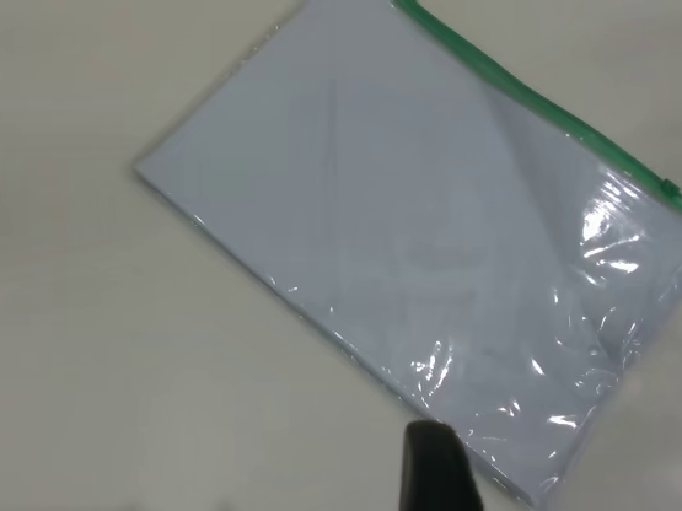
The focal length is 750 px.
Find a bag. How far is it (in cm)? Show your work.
Location: (412, 208)
Endpoints: (254, 50), (625, 368)
Size in pixels = √((625 − 254)² + (368 − 50)²) = 489 px
Real size ≈ 30.6 cm
Distance from the camera = focal length × real size ÷ size in pixels = 750 × 30.6 ÷ 489 = 46.9 cm
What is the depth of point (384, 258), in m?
0.468
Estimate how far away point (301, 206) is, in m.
0.467
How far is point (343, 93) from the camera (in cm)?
49.5
